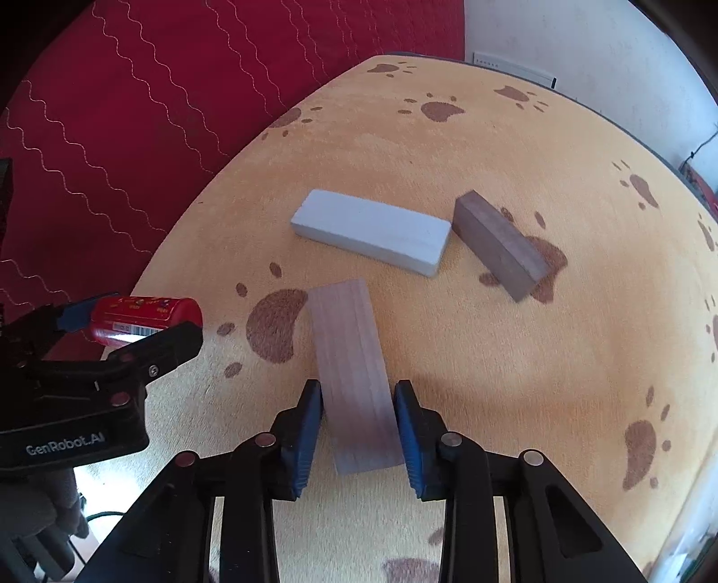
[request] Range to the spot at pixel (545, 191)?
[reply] roughly 0.151m
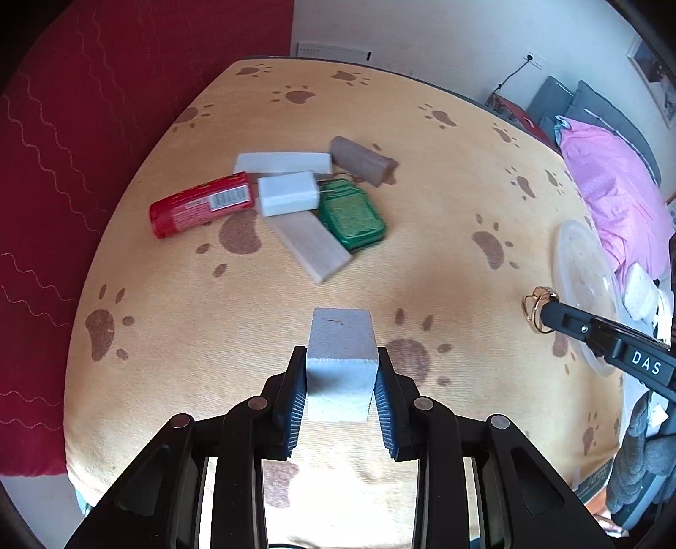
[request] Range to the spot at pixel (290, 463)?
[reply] roughly 0.148m
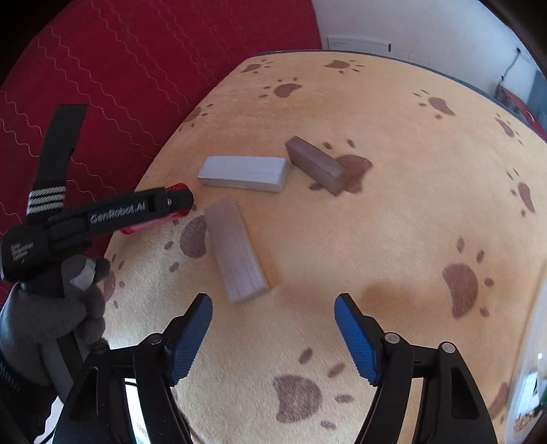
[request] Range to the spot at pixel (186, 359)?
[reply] roughly 0.072m
